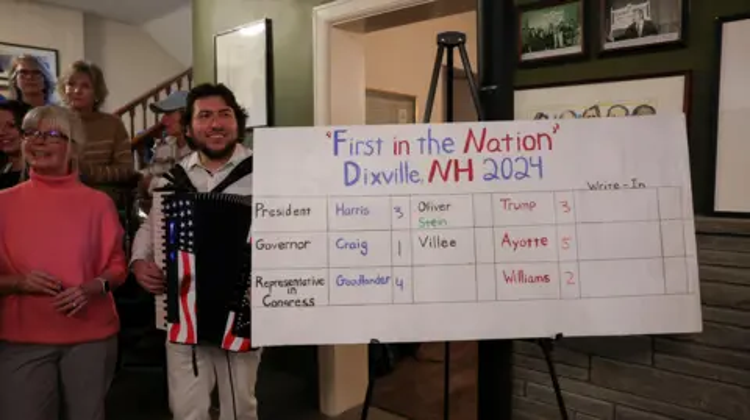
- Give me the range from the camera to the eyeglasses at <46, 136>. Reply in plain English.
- Maybe 202 centimetres.
